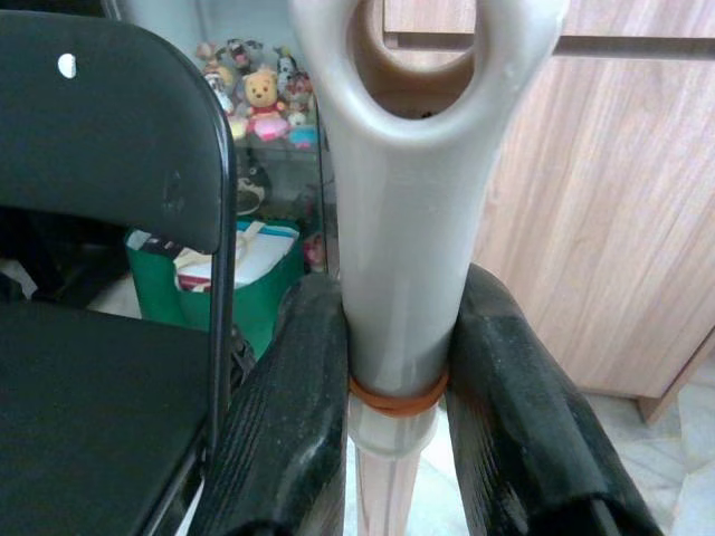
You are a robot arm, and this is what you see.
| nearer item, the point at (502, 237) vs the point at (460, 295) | point at (460, 295) |
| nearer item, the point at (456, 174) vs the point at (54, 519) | point at (456, 174) |
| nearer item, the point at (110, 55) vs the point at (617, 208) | point at (110, 55) |
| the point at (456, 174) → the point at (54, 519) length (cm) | 51 |
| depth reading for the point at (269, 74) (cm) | 97 |
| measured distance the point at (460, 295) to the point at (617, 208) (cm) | 65 |
